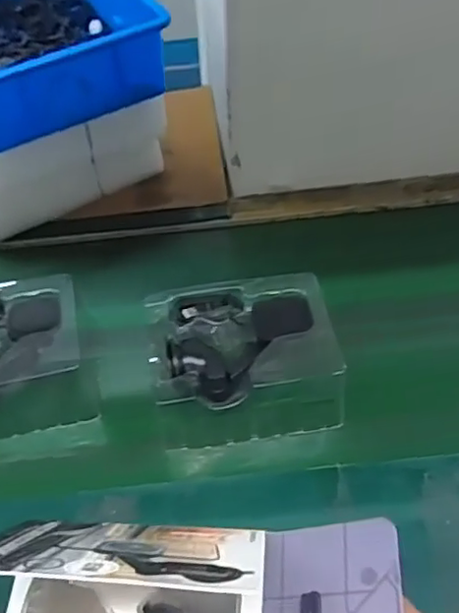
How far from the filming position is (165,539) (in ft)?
1.360

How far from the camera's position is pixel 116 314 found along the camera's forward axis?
0.782 meters

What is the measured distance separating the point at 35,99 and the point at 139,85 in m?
0.133

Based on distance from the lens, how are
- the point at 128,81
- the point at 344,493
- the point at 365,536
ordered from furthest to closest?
1. the point at 128,81
2. the point at 344,493
3. the point at 365,536

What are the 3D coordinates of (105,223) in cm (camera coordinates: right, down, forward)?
(-18.1, -11.3, 90.4)

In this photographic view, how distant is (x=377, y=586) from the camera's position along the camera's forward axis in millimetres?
384

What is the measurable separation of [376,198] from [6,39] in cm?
57.3

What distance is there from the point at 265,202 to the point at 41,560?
0.655 meters

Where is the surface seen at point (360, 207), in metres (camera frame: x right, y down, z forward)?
(0.182, -0.132, 0.892)

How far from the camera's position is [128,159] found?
0.905 m

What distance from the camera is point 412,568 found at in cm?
52.6

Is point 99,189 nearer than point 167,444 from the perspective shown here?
No

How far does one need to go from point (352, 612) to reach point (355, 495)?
191 millimetres

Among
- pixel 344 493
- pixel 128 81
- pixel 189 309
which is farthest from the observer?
pixel 128 81

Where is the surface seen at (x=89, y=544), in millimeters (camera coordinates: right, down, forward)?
(-96, 164, 389)

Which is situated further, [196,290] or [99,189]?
[99,189]

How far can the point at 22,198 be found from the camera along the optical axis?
33.45 inches

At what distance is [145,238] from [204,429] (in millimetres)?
342

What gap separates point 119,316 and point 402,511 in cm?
42.0

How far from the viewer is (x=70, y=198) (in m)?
0.891

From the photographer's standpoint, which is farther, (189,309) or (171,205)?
(171,205)

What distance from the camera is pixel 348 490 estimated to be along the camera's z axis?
22.51 inches

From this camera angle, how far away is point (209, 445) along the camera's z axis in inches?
24.85
